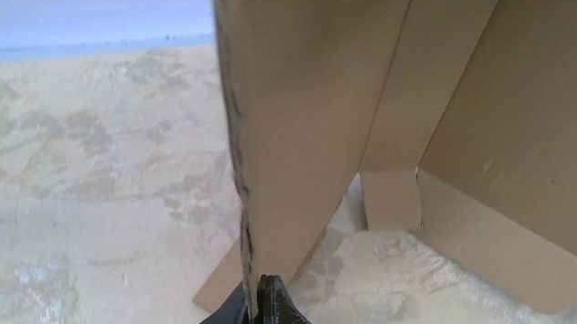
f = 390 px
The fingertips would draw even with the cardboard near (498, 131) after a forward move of 158 mm.
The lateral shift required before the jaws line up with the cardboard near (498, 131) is 168 mm right.
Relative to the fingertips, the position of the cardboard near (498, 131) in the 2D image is higher.
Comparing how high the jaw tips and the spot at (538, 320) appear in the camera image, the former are higher.
